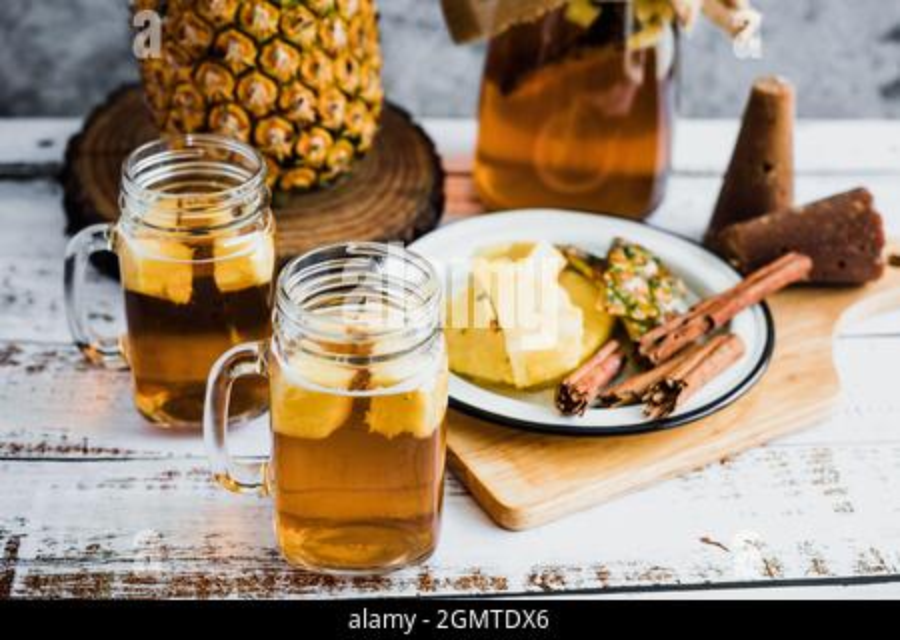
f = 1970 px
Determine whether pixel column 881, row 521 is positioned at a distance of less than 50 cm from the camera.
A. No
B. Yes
A
